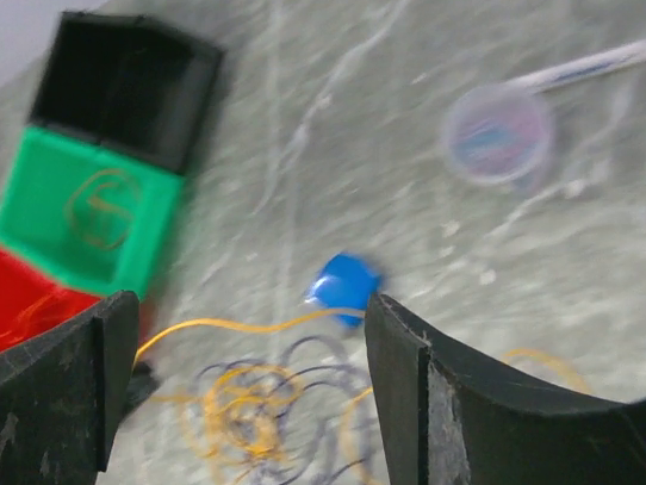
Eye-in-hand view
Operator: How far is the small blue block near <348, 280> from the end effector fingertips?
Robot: 226 mm
